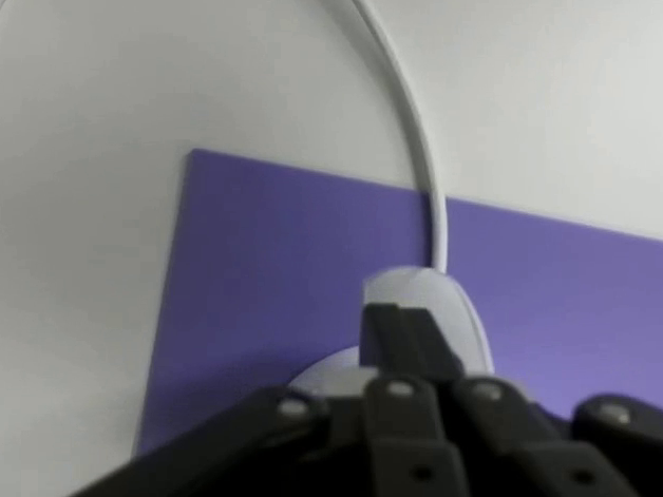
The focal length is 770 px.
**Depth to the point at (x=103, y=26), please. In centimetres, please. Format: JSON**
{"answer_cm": 33.1}

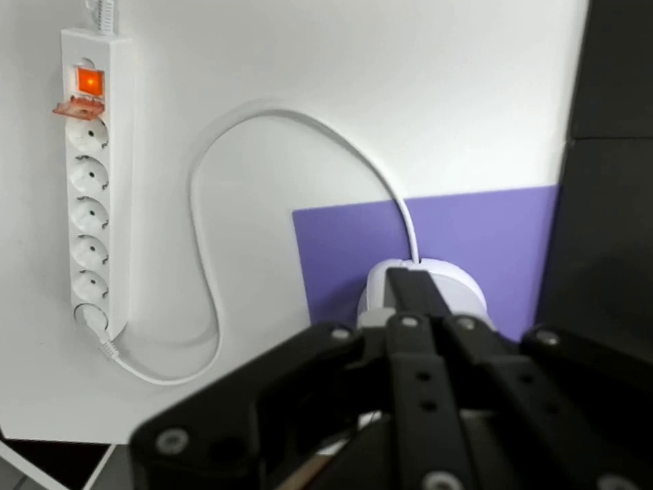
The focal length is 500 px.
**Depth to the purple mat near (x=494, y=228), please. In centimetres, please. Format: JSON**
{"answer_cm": 49.3}

